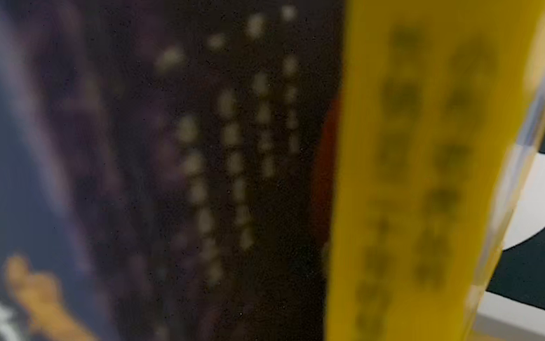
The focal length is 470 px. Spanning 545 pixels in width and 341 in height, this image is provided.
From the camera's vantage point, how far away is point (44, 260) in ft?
0.158

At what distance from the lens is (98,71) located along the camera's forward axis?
0.046m

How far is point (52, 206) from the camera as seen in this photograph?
0.045 m

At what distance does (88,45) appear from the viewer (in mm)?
45

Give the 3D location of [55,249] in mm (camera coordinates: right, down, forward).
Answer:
(-19, 7, 47)

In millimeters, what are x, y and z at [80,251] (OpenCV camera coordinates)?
(-17, 7, 47)

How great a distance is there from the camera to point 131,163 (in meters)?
0.050

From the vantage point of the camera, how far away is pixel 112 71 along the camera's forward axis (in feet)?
0.154

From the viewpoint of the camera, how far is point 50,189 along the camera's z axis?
44 millimetres

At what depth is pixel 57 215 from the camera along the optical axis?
0.045 m

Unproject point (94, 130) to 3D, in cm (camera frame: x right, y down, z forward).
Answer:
(-1.5, -0.3, 4.6)

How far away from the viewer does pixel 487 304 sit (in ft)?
1.176
